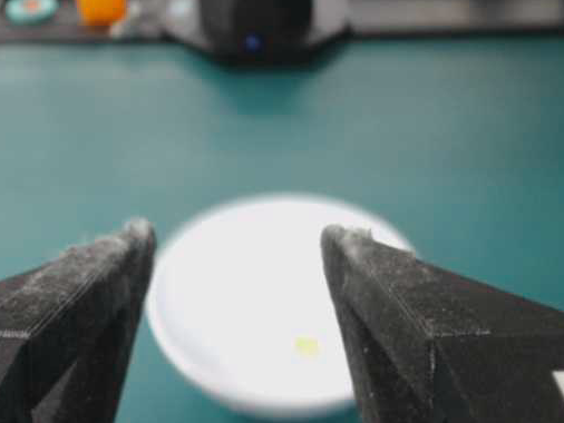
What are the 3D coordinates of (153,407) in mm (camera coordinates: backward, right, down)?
(-406, -73, 111)

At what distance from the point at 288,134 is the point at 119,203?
159 mm

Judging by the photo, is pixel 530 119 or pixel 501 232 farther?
pixel 530 119

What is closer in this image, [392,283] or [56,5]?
[392,283]

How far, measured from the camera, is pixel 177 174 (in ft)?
1.875

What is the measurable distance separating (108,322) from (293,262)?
0.344 m

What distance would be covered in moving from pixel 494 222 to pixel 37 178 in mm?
350

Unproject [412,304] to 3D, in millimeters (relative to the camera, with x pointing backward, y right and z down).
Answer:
(-99, 18, 13)

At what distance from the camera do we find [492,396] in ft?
0.256

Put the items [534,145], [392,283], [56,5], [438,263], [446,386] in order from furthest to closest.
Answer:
[56,5] > [534,145] > [438,263] > [392,283] > [446,386]

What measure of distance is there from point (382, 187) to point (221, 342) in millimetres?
209

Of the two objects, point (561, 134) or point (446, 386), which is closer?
point (446, 386)

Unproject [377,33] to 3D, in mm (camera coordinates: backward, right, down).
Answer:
(-759, 99, -185)

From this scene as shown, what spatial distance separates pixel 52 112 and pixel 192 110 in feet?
0.408

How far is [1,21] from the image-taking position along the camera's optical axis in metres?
0.771

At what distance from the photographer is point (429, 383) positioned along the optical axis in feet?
0.300

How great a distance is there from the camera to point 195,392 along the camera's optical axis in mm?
415

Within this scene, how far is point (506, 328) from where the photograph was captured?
0.088 meters

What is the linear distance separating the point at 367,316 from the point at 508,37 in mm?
707

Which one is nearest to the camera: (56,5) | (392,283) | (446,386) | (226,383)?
(446,386)

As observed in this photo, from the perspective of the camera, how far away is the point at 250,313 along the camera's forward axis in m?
0.441

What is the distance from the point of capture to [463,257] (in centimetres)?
50.4

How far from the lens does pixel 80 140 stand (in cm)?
60.6
